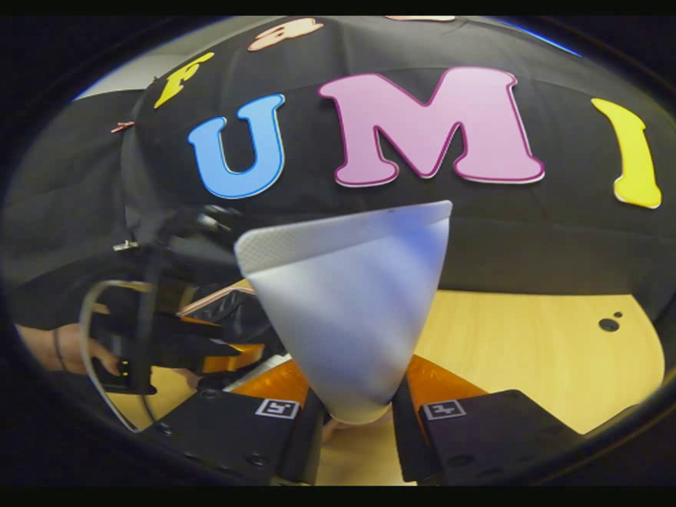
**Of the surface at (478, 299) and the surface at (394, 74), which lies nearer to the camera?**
The surface at (394, 74).

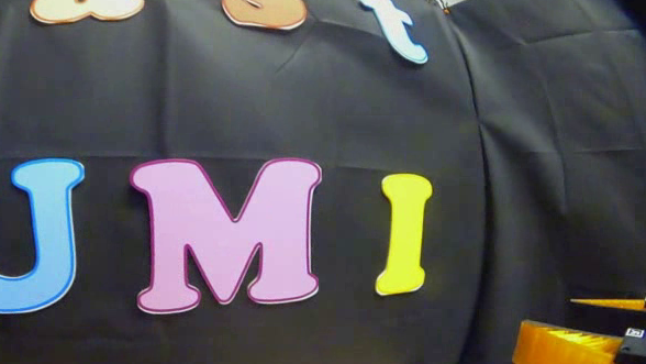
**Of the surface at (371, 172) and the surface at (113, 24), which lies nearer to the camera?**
The surface at (113, 24).

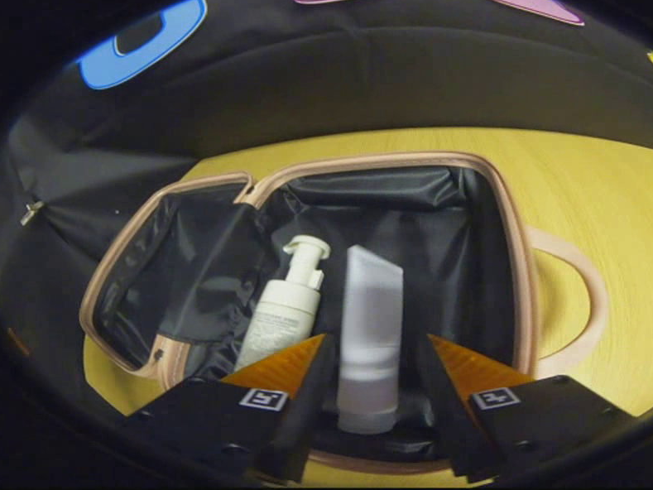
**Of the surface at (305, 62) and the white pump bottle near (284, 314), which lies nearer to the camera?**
The white pump bottle near (284, 314).

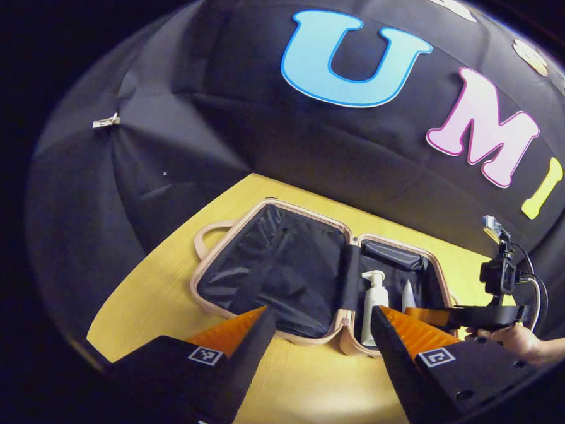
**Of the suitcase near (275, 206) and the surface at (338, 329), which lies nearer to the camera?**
The surface at (338, 329).

